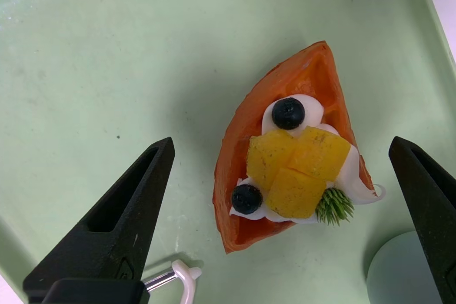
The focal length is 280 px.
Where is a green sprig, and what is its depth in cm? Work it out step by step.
Location: (334, 209)
Opposite edges: (319, 201), (352, 214)
Span in pixels = √((352 - 319)² + (214 - 201)²) = 35 px
Actual span ≈ 1.5 cm
Distance = focal length · actual span / span in pixels = 280 · 1.5 / 35 = 12.0 cm
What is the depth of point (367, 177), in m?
0.14
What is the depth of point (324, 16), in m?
0.15
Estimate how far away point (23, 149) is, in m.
0.15
